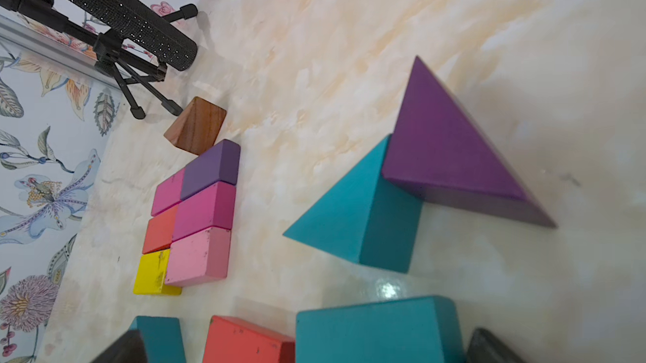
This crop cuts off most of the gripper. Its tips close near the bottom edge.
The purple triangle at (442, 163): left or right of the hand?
right

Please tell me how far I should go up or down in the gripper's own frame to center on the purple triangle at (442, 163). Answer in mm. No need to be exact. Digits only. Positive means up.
47

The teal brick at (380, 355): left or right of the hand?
right

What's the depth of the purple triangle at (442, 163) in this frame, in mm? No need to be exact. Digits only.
93

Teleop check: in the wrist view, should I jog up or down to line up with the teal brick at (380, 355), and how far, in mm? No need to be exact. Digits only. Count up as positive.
-9

